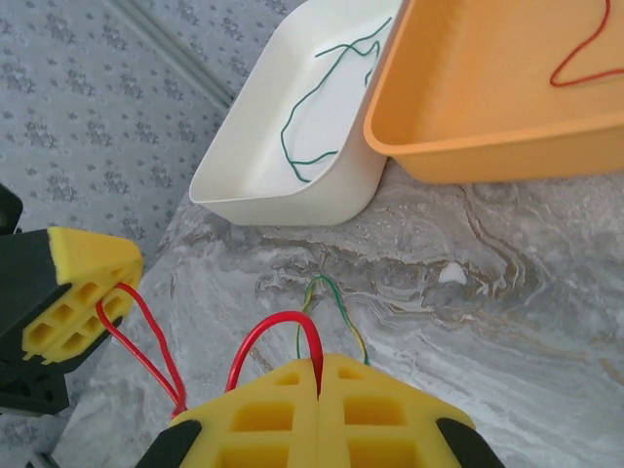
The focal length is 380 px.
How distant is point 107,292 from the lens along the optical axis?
0.184m

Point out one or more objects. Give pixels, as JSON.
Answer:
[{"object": "green-and-yellow cable", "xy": [338, 296]}]

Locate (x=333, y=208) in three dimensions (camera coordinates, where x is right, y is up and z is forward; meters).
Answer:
(0.019, 0.025, 0.359)

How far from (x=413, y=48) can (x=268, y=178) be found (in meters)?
0.246

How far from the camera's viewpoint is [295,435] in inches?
2.35

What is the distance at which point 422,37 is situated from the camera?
0.392 metres

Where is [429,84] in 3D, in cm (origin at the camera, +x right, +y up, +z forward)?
(11.9, 15.4, 38.8)

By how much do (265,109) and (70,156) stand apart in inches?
13.29

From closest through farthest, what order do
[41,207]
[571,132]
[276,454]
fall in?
[276,454]
[571,132]
[41,207]

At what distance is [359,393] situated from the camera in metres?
0.073

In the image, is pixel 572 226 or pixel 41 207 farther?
pixel 41 207

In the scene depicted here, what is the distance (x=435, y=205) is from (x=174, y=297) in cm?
38.0

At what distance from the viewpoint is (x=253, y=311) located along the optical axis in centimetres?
41.3

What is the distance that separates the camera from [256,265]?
0.450 meters

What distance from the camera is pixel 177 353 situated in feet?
1.516

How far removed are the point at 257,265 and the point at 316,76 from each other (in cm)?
32.3

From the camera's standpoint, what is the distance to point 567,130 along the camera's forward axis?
0.694ft

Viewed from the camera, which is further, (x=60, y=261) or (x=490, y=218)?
(x=490, y=218)
